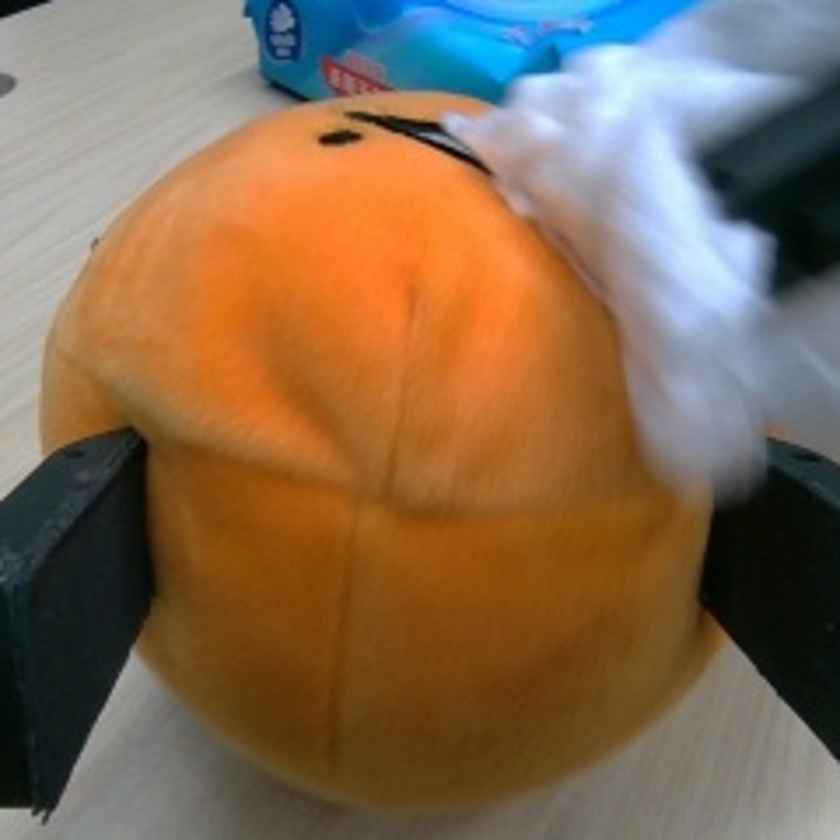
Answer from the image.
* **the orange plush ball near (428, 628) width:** 5.7 centimetres
